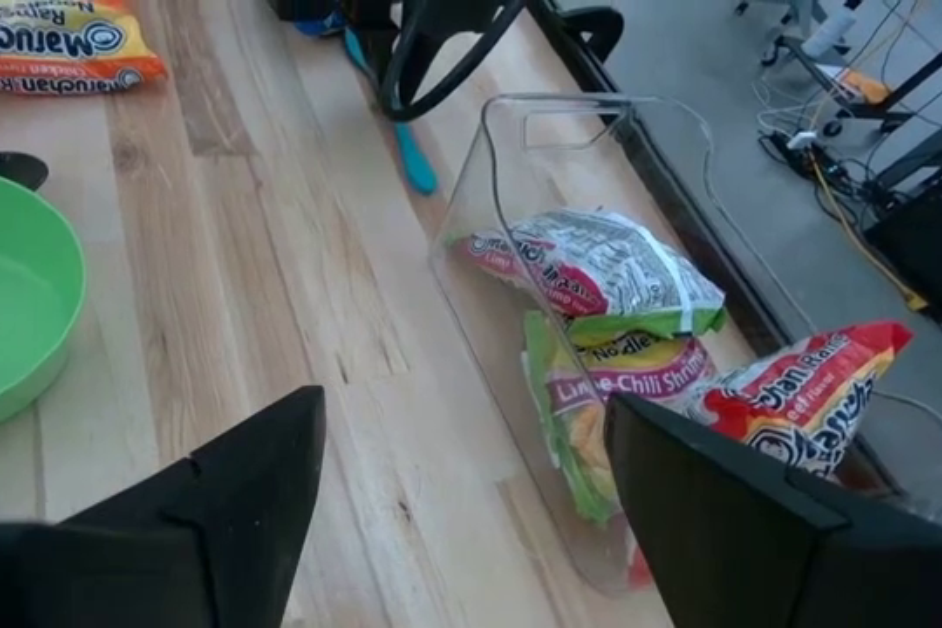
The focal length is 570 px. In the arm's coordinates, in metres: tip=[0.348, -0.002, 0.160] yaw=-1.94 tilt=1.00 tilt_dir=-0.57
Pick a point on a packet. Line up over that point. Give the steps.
Packet: at (21, 46)
Going straight down, the gripper lands at: (317, 577)
Gap right in the picture ≈ -0.197 m
Gap up in the picture ≈ 0.251 m
Picture right, in the arm's axes = (cos(yaw), sin(yaw)) = (cos(-1.94), sin(-1.94)) = (-0.361, -0.933)
Picture up, in the arm's axes = (-sin(yaw), cos(yaw)) = (0.933, -0.361)
Move = gap right × picture right + gap up × picture up = -0.197 × (-0.361, -0.933) + 0.251 × (0.933, -0.361) = (0.305, 0.093) m
Target = tip + move = (0.348, -0.002) + (0.305, 0.093) = (0.653, 0.091) m
Length of the move = √(0.305² + 0.093²) = 0.319 m
Lined up already (within 0.02 m)? 0.319 ≥ 0.02, so no
